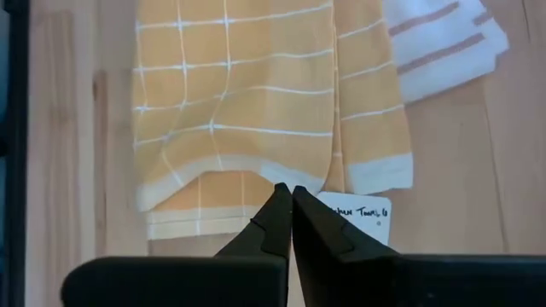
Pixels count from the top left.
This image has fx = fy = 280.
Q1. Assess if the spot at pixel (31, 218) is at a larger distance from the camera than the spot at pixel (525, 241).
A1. Yes.

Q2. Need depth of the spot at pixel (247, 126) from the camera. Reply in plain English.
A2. I'd say 202 millimetres.

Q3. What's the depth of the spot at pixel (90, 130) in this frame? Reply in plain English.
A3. Roughly 241 millimetres.

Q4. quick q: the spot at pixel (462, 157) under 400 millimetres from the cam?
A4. Yes.

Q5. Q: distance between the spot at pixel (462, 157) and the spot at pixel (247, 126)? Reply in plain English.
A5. ~167 millimetres

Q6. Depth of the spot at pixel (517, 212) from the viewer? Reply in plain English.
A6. The depth is 205 millimetres.

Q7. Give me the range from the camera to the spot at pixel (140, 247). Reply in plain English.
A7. About 227 millimetres from the camera.

